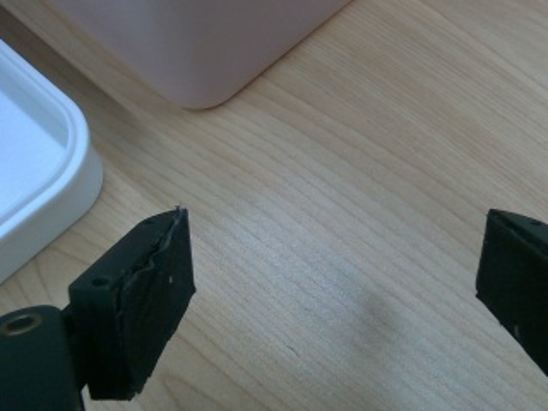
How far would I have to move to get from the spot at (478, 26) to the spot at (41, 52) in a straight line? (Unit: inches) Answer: It comes to 8.8 in.
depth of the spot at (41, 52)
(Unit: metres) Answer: Roughly 0.181 m.
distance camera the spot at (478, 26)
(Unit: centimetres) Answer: That's 19.6 cm.
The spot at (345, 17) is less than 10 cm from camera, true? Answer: No.
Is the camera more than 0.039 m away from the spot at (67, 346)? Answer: Yes.
